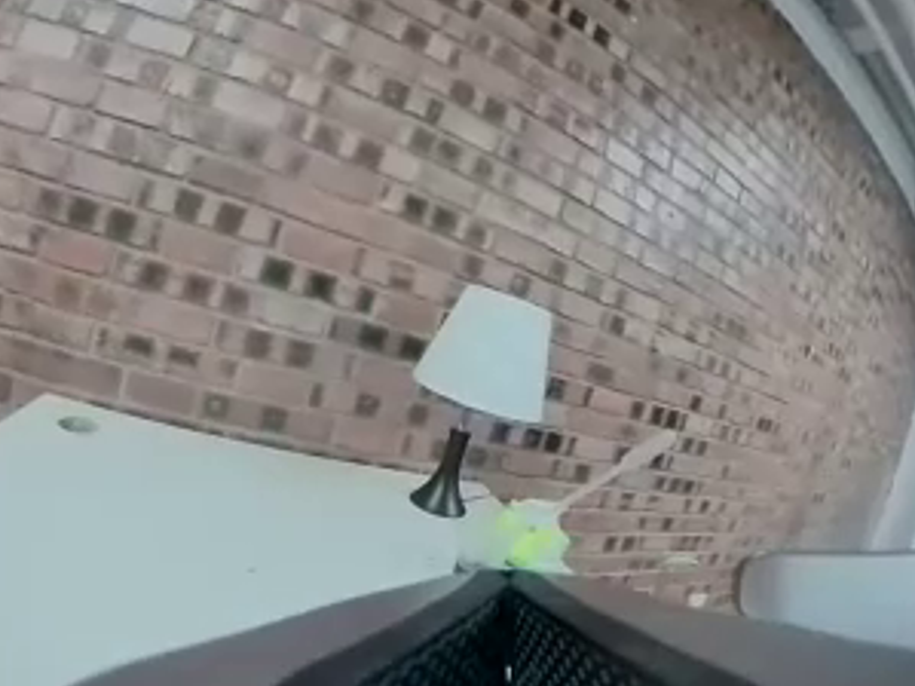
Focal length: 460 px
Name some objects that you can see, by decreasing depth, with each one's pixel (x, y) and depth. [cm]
table lamp: [491, 350]; 65.0 cm
yellow-green object: [524, 537]; 62.2 cm

